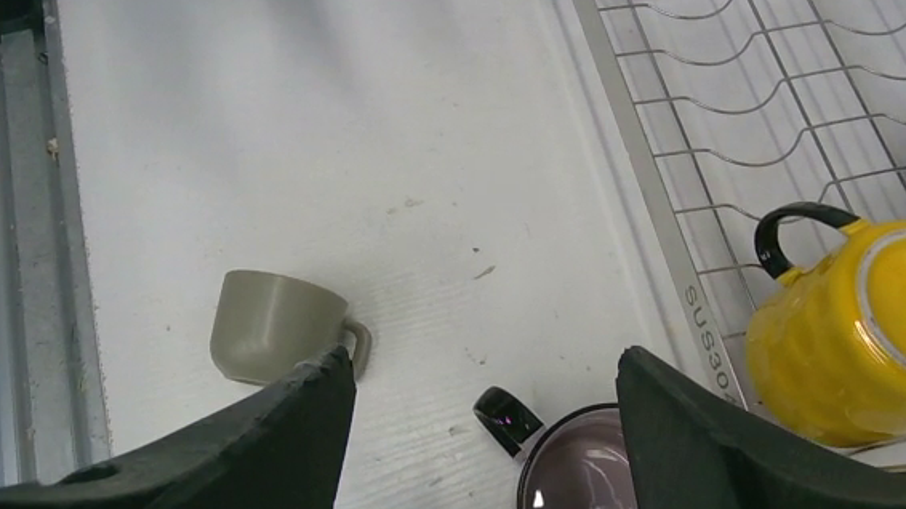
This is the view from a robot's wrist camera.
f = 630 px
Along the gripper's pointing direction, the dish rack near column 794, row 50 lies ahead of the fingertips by 34.6cm.
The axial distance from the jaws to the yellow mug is 5.3cm.
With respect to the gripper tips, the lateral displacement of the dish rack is 22.5cm right.
